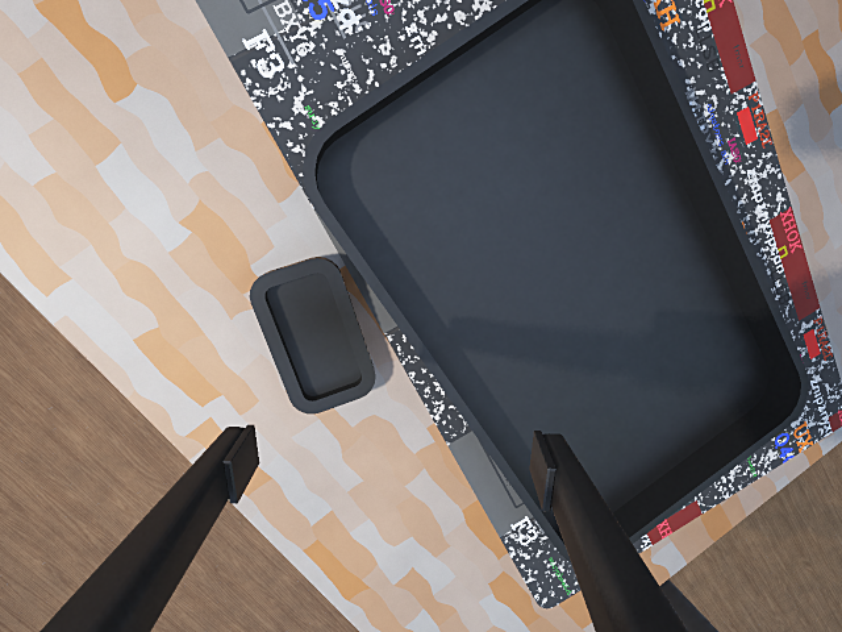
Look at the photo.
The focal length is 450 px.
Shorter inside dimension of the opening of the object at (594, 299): 193 mm
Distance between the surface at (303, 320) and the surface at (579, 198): 181 mm
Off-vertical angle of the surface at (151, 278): 90°
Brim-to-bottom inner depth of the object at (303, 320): 8 mm
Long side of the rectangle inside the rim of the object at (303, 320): 69 mm
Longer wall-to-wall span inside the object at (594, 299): 308 mm
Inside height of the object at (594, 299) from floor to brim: 24 mm
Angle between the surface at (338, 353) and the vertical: 90°
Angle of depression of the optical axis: 75°
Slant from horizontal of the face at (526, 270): 0°
